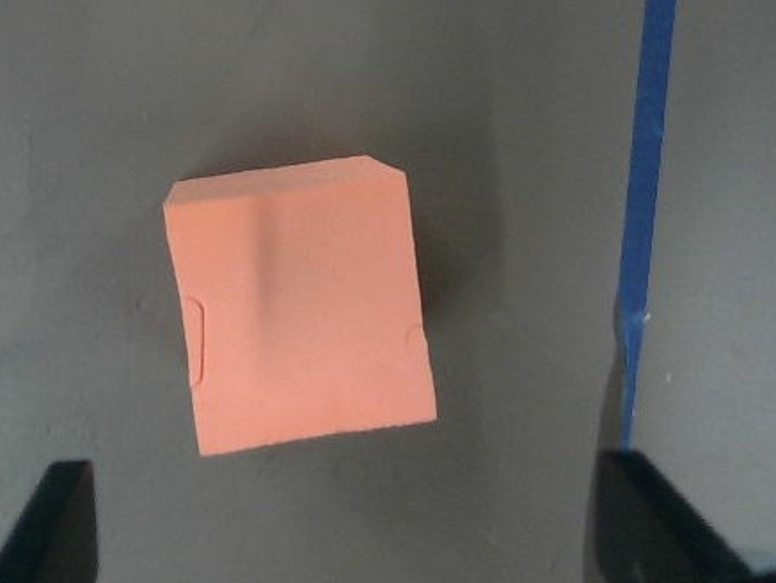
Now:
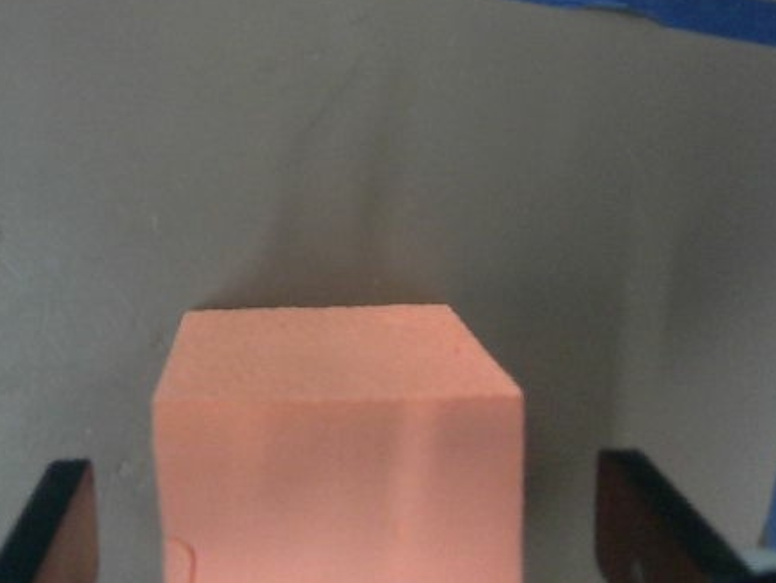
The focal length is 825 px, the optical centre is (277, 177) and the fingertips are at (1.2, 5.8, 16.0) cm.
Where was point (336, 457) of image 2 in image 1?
[290, 230]
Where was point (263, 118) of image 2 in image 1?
[215, 31]
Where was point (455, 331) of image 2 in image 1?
[369, 162]
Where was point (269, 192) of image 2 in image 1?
[226, 86]
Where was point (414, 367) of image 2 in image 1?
[338, 176]
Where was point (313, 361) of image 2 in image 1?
[269, 185]
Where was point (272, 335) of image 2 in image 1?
[239, 180]
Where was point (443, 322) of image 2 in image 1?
[360, 161]
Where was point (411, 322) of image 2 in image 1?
[338, 164]
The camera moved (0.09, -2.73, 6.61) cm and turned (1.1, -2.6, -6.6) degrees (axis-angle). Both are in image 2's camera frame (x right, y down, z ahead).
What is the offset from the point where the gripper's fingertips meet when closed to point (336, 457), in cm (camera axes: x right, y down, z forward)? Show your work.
Match in image 1: (290, 230)
Lens distortion: small
Corrected for the turn = (290, 230) rotated by (-1.1, 2.6, 6.6) degrees = (320, 249)
Parallax in y = 249 - 457 = -208 px
Pixels from centre = 249 - 177 = 72 px
Depth = (focal length * move down - pixels from centre * move ahead) / parallax = (825 * (-2.73) - 72 * 6.61) / (-208) = (-2252.25 - 475.92) / (-208) = -2728.17 / (-208) = 13.1 cm
Right of the camera = (x - centre x) * depth / focal length = (336 - 277) * 13.1 / 825 = 0.9 cm
Down from the camera = (y - centre y) * depth / focal length = (457 - 177) * 13.1 / 825 = 4.4 cm
From the fingertips = (right, down, depth) - fingertips = (0.9, 4.4, 13.1) - (1.2, 5.8, 16.0) = (-0.3, -1.4, -2.9) cm
Is that point where the fingertips would close? maybe
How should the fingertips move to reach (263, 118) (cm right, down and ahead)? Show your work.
Match in image 1: (215, 31)
Lens distortion: small
Corrected for the turn = (215, 31) rotated by (-1.1, 2.6, 6.6) degrees = (269, 44)
Parallax in y = 44 - 118 = -74 px
Pixels from centre = 44 - 177 = -133 px
Depth = (focal length * move down - pixels from centre * move ahead) / parallax = (825 * (-2.73) - (-133) * 6.61) / (-74) = (-2252.25 - (-879.13)) / (-74) = -1373.12 / (-74) = 18.6 cm
Right of the camera = (x - centre x) * depth / focal length = (263 - 277) * 18.6 / 825 = -0.3 cm
Down from the camera = (y - centre y) * depth / focal length = (118 - 177) * 18.6 / 825 = -1.3 cm
From the fingertips = (right, down, depth) - fingertips = (-0.3, -1.3, 18.6) - (1.2, 5.8, 16.0) = (-1.5, -7.1, 2.6) cm
Is that point where the fingertips would close? no
